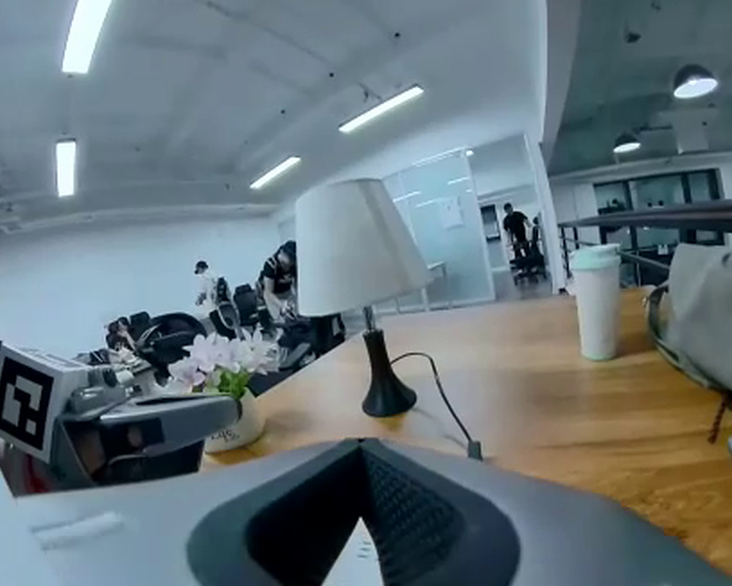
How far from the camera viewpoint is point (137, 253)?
3.824 m

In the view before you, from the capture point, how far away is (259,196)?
5.456 m

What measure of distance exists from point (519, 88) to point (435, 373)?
4.525 metres

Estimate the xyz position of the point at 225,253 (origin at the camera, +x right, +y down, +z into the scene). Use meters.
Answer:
(-2.822, -0.811, 5.054)

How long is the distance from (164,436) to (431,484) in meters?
0.183

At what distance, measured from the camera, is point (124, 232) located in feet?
12.084

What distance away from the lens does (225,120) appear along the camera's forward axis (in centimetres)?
346.0

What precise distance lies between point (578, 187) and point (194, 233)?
299.66 inches

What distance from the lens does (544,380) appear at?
1.253 ft

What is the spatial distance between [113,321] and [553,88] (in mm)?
6289

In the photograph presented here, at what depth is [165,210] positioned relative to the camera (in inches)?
161.34

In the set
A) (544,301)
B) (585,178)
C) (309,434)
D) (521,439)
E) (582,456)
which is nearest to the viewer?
(582,456)

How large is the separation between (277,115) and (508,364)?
15.460ft

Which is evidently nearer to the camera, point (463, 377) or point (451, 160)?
point (463, 377)

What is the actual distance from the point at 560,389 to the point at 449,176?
13.656ft

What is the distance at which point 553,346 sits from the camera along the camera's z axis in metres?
0.482

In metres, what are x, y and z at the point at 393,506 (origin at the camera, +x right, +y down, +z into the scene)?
(0.010, 0.075, 0.079)

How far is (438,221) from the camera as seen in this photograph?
4.080 meters

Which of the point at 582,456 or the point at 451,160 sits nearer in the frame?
the point at 582,456

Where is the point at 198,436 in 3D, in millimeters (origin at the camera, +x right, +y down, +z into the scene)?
(-123, 104, 163)

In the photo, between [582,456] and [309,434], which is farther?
[309,434]

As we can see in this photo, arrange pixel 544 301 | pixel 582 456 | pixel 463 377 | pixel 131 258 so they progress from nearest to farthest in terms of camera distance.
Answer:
pixel 582 456 → pixel 463 377 → pixel 544 301 → pixel 131 258

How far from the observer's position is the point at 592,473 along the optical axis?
0.624 feet
